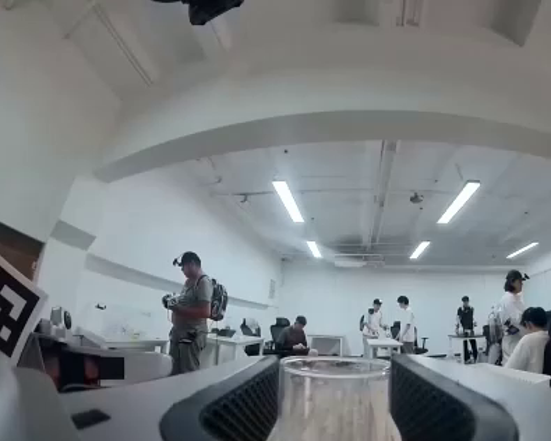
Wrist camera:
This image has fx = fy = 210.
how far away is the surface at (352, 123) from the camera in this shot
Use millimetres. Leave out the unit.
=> 1061
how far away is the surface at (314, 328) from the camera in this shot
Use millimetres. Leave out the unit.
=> 5459
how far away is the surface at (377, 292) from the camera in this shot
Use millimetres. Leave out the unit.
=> 5222
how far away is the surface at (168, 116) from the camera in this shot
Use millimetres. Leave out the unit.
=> 1588
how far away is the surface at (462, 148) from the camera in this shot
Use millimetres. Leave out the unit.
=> 2361
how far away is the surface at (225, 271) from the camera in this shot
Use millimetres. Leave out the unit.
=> 4258
